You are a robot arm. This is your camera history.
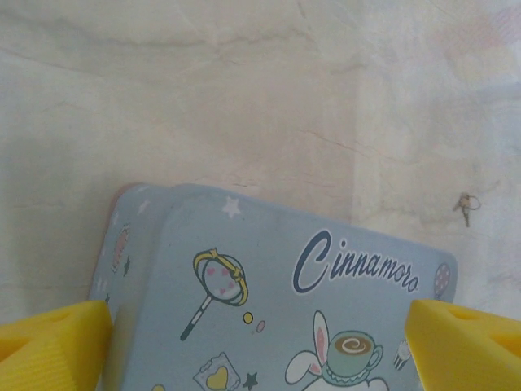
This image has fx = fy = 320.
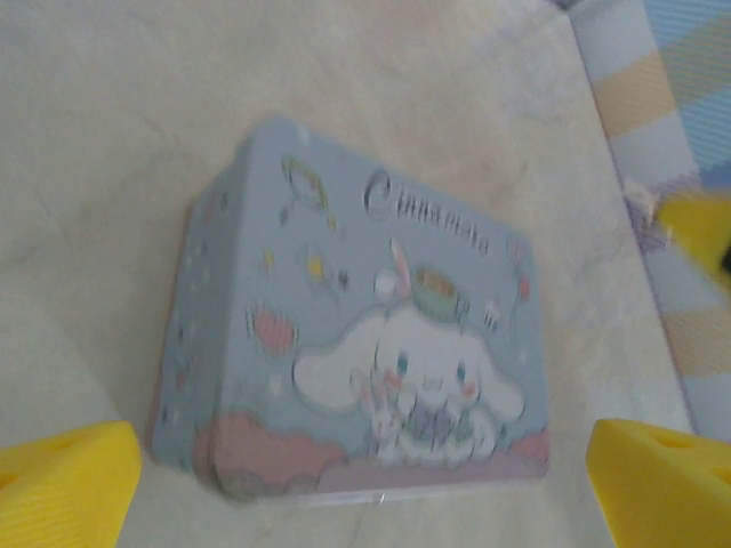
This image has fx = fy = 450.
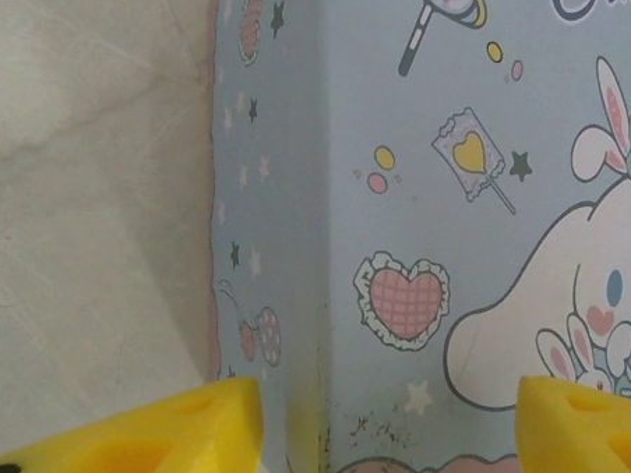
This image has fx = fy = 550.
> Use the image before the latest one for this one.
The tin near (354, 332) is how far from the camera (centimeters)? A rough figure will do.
16 cm
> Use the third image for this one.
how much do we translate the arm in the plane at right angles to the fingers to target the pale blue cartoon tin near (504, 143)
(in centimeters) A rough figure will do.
2 cm right and 4 cm up
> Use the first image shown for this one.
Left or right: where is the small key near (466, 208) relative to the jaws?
Right
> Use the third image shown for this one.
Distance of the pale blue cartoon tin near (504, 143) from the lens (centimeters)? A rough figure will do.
10 cm
